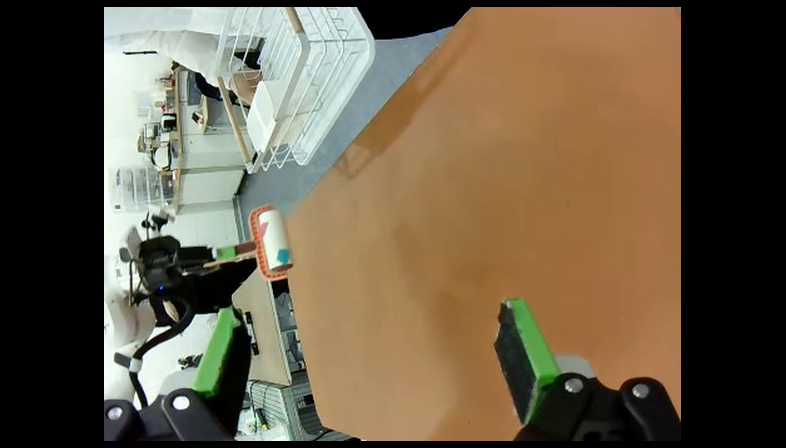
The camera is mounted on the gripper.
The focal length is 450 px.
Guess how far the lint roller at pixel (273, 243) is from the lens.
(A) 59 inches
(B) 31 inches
B

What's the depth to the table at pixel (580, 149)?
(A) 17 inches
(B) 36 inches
A

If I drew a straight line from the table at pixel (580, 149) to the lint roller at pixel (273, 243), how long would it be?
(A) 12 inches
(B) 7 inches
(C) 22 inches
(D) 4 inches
C

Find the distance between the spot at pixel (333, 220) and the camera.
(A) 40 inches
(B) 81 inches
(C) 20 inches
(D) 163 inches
A

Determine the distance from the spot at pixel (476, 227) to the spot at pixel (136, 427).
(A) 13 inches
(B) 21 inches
B

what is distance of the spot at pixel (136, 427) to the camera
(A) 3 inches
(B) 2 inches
A

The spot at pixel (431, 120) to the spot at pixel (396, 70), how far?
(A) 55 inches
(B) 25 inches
A

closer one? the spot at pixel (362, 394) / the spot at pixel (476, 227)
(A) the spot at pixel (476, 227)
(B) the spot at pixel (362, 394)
A

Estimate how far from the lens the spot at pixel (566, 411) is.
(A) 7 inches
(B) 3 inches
B

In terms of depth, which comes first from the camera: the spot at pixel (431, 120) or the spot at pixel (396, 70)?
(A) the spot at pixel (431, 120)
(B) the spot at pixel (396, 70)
A

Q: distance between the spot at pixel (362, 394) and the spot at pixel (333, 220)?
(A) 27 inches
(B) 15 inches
B

